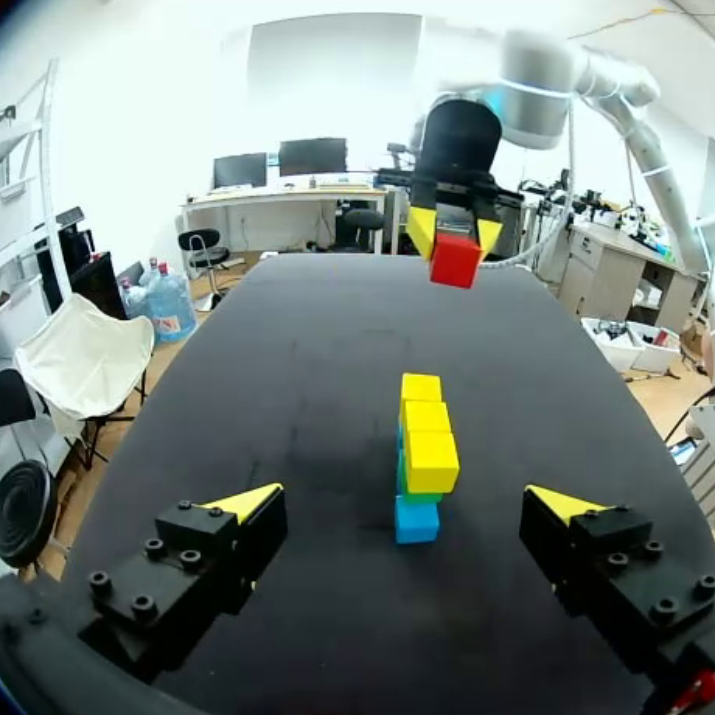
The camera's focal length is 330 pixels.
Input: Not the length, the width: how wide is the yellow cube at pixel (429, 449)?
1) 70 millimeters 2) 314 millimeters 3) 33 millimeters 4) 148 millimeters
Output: 3
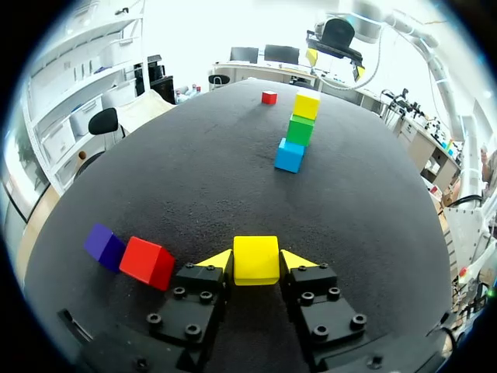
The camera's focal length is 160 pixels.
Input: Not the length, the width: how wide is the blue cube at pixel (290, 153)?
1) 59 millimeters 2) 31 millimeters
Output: 2
